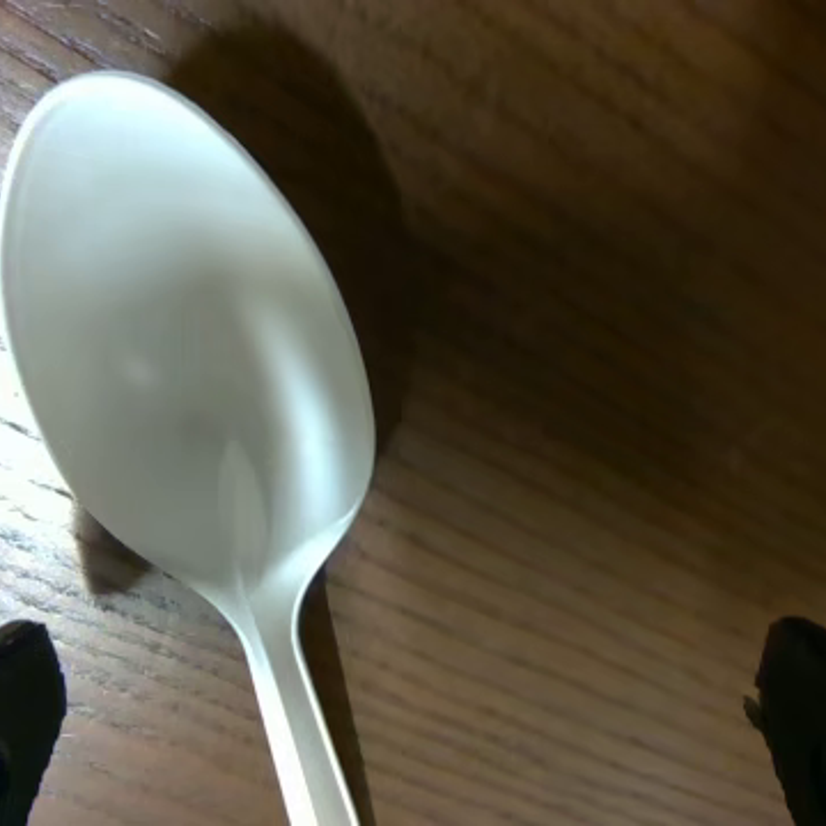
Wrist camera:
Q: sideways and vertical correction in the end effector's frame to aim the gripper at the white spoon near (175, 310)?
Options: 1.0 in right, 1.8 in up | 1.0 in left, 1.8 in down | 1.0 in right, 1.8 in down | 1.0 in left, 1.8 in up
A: 1.0 in left, 1.8 in up
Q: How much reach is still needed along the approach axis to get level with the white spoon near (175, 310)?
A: 0.4 in
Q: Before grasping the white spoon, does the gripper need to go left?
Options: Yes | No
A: Yes
